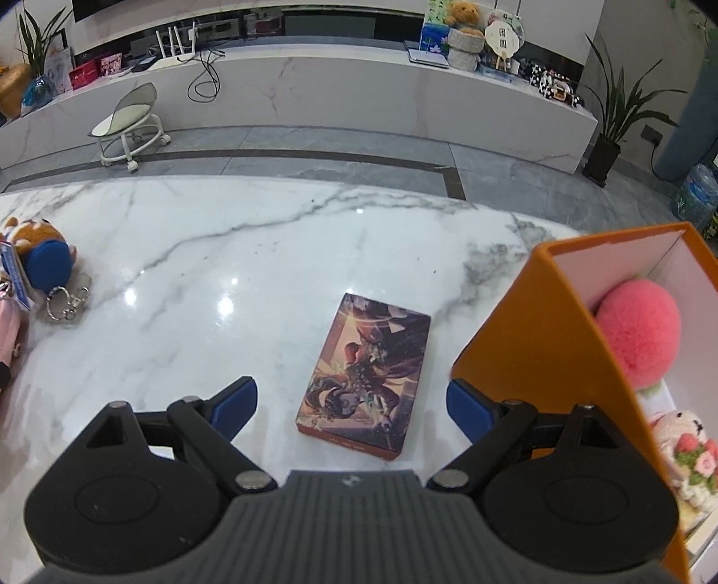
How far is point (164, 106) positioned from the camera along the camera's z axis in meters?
1.08

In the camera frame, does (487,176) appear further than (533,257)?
Yes

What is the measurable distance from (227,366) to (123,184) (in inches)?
11.13

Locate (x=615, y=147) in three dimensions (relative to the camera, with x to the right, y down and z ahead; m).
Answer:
(1.182, -0.704, 1.044)

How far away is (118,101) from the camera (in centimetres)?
102.1

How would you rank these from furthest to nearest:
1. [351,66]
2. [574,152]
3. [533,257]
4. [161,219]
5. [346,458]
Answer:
[574,152], [351,66], [161,219], [346,458], [533,257]

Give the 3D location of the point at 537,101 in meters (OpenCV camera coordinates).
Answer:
(0.707, -0.770, 0.972)

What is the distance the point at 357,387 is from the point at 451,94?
1.23 m

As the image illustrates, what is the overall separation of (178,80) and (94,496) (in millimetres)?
1471

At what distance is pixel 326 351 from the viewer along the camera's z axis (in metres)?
0.19

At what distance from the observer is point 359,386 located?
17.5cm

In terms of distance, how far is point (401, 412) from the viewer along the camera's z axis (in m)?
0.17

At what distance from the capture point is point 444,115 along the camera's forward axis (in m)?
1.10

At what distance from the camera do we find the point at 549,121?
3.371 ft

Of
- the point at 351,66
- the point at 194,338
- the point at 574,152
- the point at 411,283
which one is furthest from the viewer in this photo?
the point at 574,152

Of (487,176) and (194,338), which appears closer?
(194,338)

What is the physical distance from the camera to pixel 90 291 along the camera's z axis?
0.23 meters

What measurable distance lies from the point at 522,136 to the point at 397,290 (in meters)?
1.27

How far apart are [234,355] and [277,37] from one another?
1477mm

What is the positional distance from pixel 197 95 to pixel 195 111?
0.258 ft

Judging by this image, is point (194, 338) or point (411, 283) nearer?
point (194, 338)

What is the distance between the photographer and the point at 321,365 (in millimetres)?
182

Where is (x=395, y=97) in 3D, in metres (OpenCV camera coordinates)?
(0.157, -0.757, 1.067)
